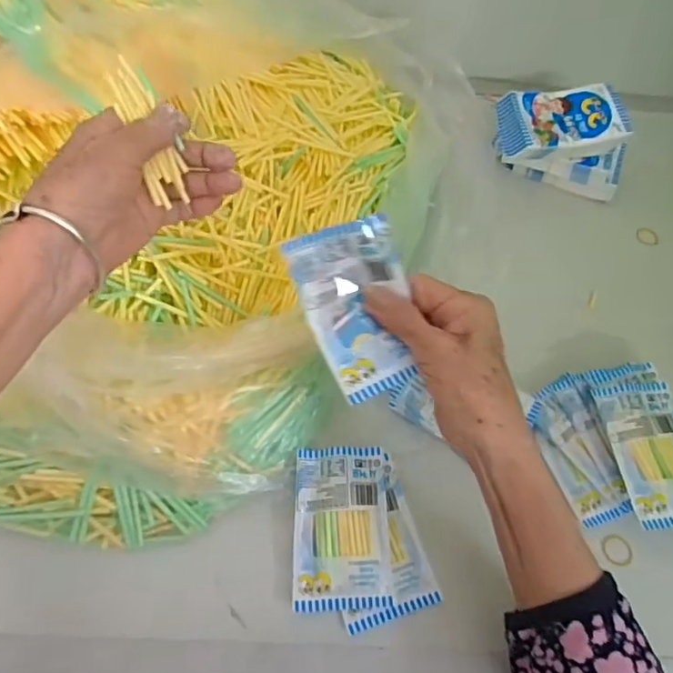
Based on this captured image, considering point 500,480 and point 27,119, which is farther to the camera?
point 27,119

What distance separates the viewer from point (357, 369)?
34.1cm

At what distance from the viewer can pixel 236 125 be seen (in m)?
0.500

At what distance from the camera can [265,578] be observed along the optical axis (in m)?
0.383

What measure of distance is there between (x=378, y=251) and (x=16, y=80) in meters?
0.325

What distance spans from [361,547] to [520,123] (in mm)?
409

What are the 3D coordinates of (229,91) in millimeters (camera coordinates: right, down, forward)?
(-95, -220, 512)

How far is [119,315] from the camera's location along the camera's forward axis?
0.420m

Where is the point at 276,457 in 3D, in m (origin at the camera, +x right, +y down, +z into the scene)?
(-0.042, 0.085, 0.404)

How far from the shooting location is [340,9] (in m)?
0.523

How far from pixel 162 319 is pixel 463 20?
0.494 metres

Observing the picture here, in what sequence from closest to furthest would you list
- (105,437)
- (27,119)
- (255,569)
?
(105,437), (255,569), (27,119)

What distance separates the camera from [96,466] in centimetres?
36.2

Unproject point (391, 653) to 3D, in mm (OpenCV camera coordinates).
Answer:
(35, 202, 364)

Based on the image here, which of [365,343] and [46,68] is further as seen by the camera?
[46,68]

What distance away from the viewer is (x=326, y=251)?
1.098 feet

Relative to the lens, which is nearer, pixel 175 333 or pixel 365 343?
pixel 365 343

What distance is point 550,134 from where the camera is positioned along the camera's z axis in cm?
53.3

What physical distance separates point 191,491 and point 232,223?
210mm

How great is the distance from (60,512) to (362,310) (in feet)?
0.759

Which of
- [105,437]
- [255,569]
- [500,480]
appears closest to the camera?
[500,480]

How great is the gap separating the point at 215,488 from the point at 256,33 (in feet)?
1.340

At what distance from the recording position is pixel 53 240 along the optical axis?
0.950ft
